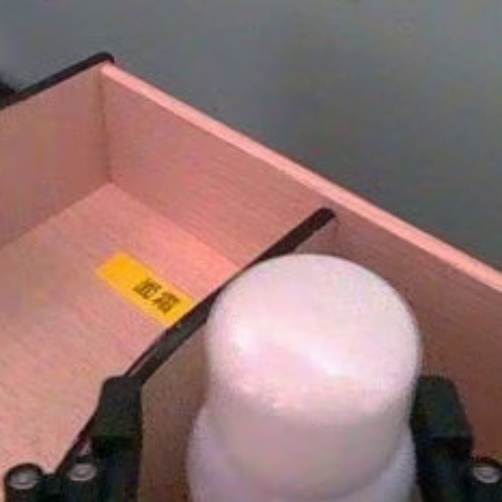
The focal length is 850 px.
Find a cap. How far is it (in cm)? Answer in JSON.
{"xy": [309, 367], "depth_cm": 13.2}
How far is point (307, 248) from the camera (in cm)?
24.5
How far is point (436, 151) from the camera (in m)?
0.344
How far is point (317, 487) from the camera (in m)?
0.145
